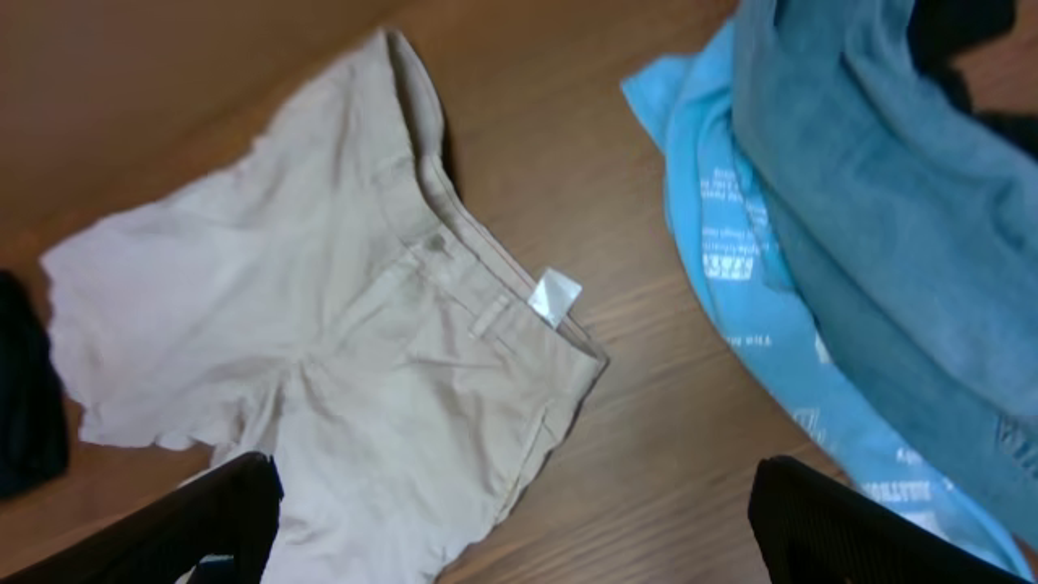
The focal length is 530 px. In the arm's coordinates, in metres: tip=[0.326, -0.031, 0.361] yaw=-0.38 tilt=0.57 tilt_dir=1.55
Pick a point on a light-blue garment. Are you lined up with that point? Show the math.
Light-blue garment: at (678, 91)
Spot straight below the gripper: (611, 373)
Error right in the image ≈ 0.062 m
Error up in the image ≈ 0.247 m
Image right, in the arm's axes = (cos(yaw), sin(yaw)) = (cos(-0.38), sin(-0.38)) = (0.929, -0.371)
Image up, in the arm's axes = (-sin(yaw), cos(yaw)) = (0.371, 0.929)
Move = error right × image right + error up × image up = 0.062 × (0.929, -0.371) + 0.247 × (0.371, 0.929) = (0.149, 0.206) m
New position = tip + move = (0.326, -0.031) + (0.149, 0.206) = (0.475, 0.175) m
Distance to move = √(0.149² + 0.206²) = 0.254 m
Lined up (within 0.02 m)? 0.254 ≥ 0.02, so no
